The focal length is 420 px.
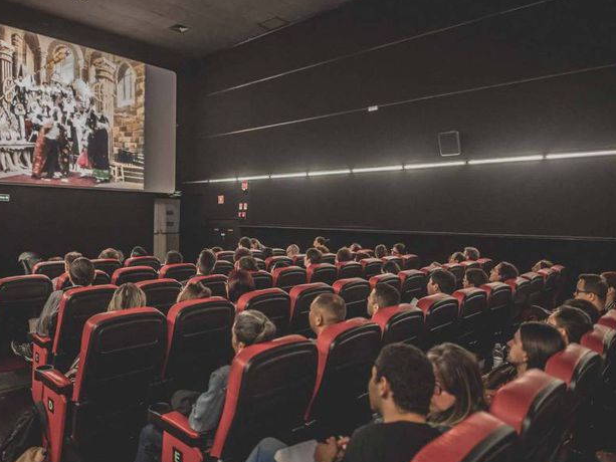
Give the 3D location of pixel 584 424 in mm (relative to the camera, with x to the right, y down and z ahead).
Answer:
(1454, 1022, 2313)

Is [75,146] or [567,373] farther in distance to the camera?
[75,146]

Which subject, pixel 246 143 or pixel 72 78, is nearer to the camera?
pixel 72 78

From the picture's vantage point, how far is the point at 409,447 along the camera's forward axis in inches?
44.3

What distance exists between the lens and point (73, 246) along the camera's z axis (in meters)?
9.84

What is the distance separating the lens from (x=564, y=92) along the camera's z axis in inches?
260

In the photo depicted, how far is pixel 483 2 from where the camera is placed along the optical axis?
7302 millimetres

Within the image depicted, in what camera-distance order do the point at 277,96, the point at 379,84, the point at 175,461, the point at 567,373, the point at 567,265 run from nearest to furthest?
the point at 567,373 → the point at 175,461 → the point at 567,265 → the point at 379,84 → the point at 277,96

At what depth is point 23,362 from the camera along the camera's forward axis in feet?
11.2

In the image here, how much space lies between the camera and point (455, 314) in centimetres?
309

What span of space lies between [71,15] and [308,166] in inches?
255

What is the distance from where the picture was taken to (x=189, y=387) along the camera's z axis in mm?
2521

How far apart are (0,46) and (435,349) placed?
10.1m

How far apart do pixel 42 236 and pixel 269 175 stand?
5468 millimetres

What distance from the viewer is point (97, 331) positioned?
196cm

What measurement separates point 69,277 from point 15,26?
27.2ft

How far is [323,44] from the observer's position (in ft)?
31.3

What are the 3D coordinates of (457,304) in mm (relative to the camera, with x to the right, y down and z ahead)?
(1063, 527, 3067)

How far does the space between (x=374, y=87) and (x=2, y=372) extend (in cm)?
781

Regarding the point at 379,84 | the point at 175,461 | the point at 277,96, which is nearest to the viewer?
the point at 175,461

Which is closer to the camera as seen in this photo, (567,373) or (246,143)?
(567,373)

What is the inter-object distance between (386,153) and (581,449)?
6.60 m

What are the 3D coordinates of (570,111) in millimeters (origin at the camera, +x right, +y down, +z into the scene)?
(3906, -1782, 6539)
